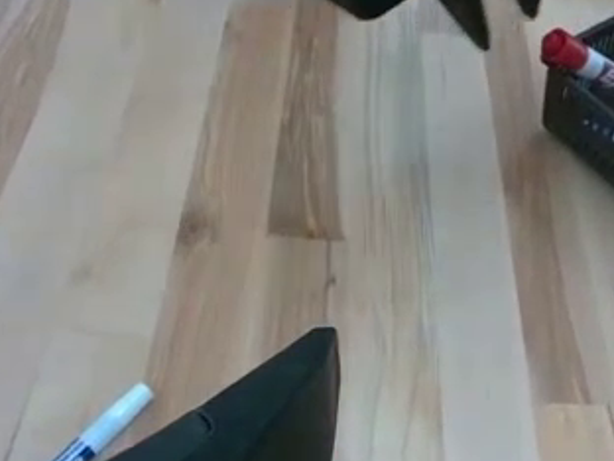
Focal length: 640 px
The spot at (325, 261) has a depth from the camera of 32.9 cm.
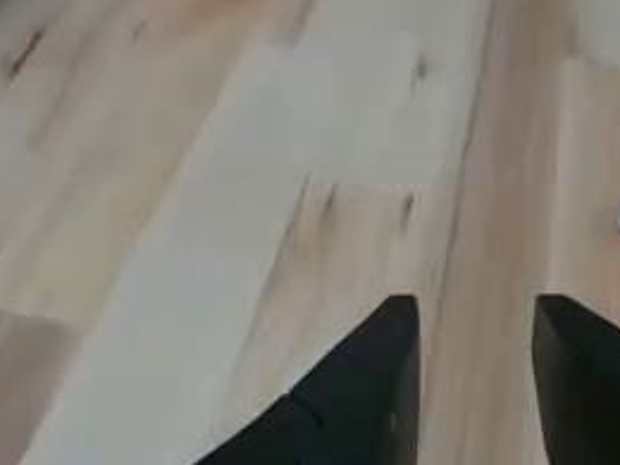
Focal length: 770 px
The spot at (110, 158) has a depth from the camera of 28.1 cm.
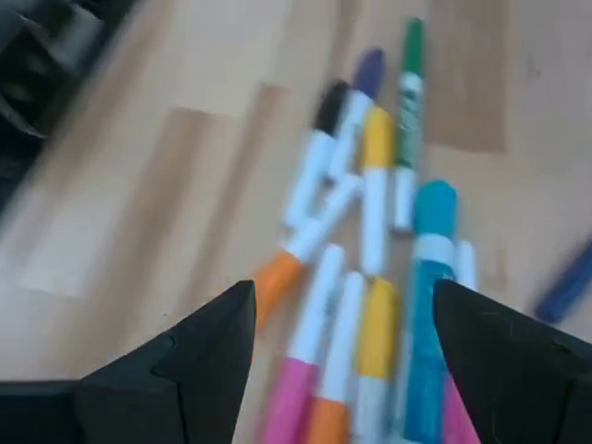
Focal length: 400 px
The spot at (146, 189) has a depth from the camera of 19.8 cm.
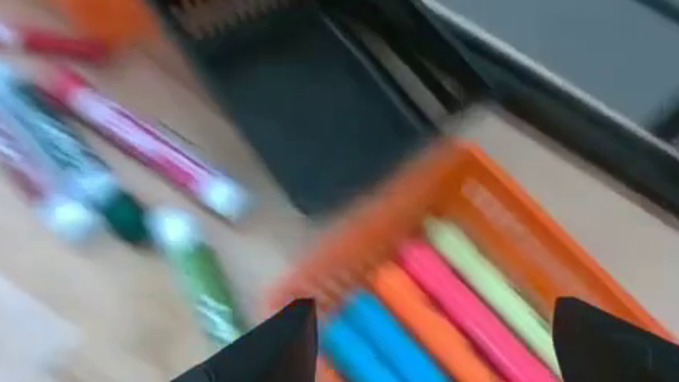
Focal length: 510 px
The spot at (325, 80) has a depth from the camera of 29.8 cm.
